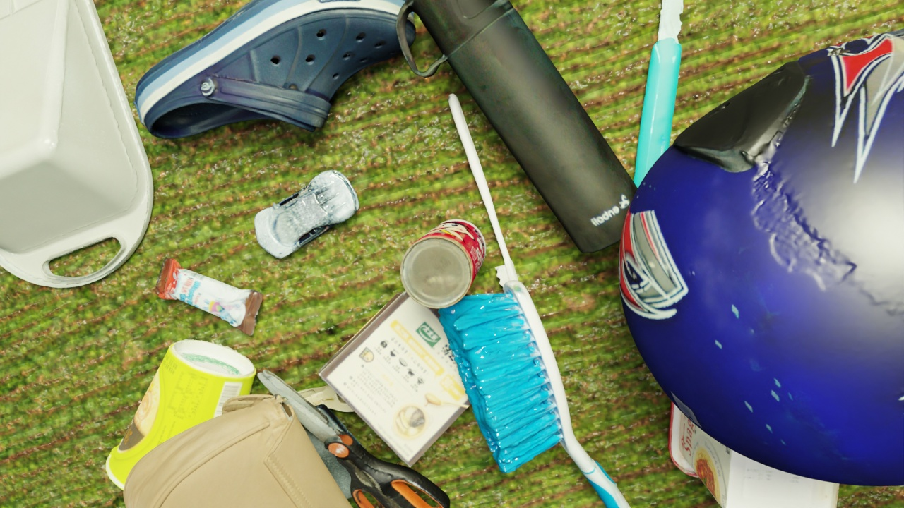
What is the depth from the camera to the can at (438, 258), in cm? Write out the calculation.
Edges: (465, 220), (421, 304)
Physical size across the view ≈ 7.7 cm
Size in the image = √((465 - 421)² + (304 - 220)²) = 95 px
Focal length ≈ 650 px
Distance = focal length · physical size / size in the image = 650 · 7.7 / 95 = 52.7 cm
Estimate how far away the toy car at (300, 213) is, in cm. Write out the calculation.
Edges: (258, 242), (352, 185)
Physical size across the view ≈ 10.0 cm
Size in the image = √((352 - 258)² + (242 - 185)²) = 110 px
Distance = focal length · physical size / size in the image = 650 · 10.0 / 110 = 59.1 cm
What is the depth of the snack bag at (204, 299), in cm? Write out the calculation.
Edges: (160, 276), (257, 315)
Physical size across the view ≈ 9.9 cm
Size in the image = √((257 - 160)² + (315 - 276)²) = 105 px
Distance = focal length · physical size / size in the image = 650 · 9.9 / 105 = 61.3 cm
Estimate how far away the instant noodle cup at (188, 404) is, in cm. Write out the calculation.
Edges: (106, 469), (250, 360)
Physical size across the view ≈ 16.8 cm
Size in the image = √((250 - 106)² + (469 - 360)²) = 181 px
Distance = focal length · physical size / size in the image = 650 · 16.8 / 181 = 60.3 cm
